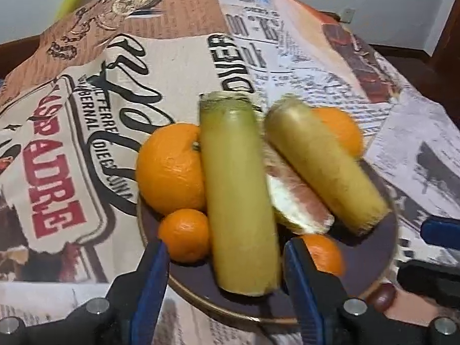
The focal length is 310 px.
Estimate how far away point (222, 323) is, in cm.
17.1
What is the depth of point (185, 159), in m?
0.19
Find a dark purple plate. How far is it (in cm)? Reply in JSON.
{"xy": [370, 253], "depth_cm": 19.7}
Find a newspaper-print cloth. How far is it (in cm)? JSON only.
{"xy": [27, 226], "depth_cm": 18.3}
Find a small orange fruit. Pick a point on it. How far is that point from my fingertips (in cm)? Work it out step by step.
Where the fingertips would meet: at (228, 249), depth ~ 13.1 cm
Small orange fruit: at (183, 230), depth ~ 17.3 cm
Ahead = object depth - fingertip depth = 17.3 - 13.1 = 4.2 cm
Right of the fingertips ~ -2.5 cm
Down from the fingertips ~ 0.1 cm
Straight-line distance = sqrt(ahead**2 + right**2 + down**2) = sqrt(4.2**2 + (-2.5)**2 + 0.1**2) = 4.9 cm
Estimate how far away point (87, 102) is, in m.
0.28
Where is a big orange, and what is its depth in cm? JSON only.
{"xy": [336, 120], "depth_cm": 24.0}
